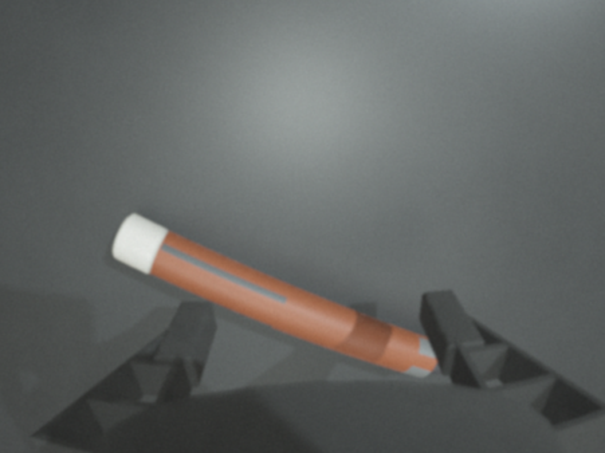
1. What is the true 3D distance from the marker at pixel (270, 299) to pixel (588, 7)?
16 cm.
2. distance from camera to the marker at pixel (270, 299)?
13 cm.
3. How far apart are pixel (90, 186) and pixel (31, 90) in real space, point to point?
4 cm.
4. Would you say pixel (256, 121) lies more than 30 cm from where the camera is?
No.
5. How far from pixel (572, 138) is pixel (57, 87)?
19 cm.
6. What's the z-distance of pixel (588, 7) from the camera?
10 cm.
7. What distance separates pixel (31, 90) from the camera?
11 cm.
